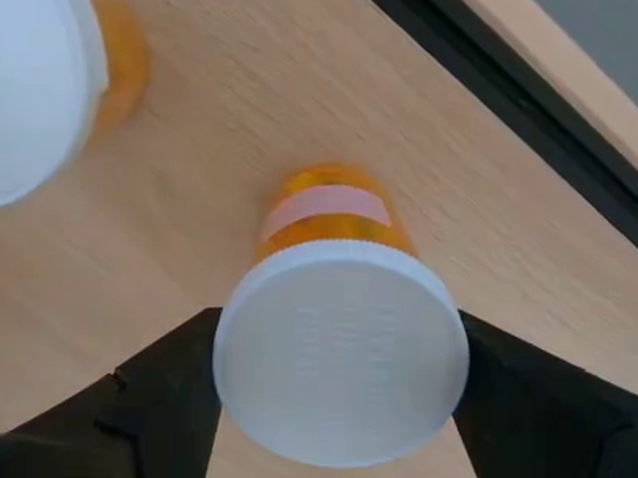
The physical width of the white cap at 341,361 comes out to 4.4cm.
